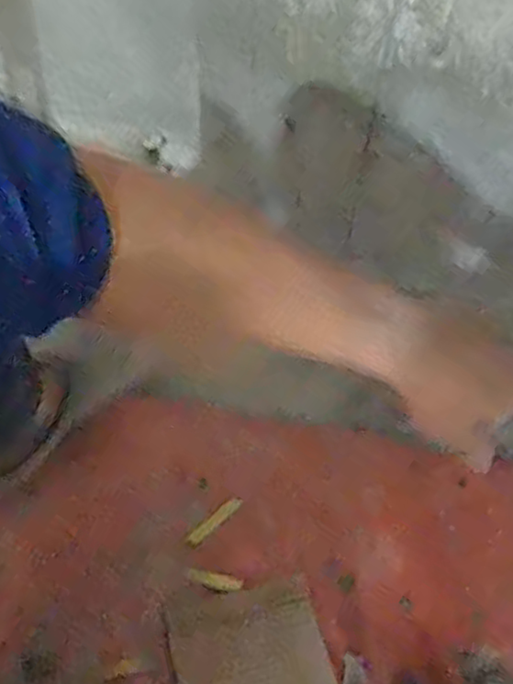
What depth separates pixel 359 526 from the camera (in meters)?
0.680

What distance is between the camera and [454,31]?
0.577 m

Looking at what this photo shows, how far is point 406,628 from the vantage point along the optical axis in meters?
0.612

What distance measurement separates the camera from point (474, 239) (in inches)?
29.91

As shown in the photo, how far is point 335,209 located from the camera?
762mm

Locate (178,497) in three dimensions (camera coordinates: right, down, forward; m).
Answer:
(-0.083, 0.165, 0.683)

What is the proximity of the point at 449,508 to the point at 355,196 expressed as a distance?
1.193 ft

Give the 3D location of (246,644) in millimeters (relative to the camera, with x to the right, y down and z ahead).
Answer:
(-10, 296, 621)

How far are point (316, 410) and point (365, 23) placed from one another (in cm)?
37.3

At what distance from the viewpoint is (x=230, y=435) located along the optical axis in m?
0.709

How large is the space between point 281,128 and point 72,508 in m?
0.444

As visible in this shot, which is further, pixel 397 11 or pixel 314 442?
pixel 314 442

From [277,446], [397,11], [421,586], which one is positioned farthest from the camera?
[277,446]

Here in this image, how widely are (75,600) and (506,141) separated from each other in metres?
0.609

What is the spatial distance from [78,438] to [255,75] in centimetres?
40.3

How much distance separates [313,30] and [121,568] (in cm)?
53.6

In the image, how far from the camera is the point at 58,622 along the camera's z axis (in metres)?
0.615

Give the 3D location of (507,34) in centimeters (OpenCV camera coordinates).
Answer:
(20.6, -25.2, 57.4)

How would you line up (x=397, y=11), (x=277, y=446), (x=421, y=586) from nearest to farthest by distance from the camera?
(x=397, y=11) → (x=421, y=586) → (x=277, y=446)

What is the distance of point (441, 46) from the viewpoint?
58.9cm

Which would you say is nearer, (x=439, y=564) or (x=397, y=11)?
(x=397, y=11)

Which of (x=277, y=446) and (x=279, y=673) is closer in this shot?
(x=279, y=673)

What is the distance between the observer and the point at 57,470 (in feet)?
2.193
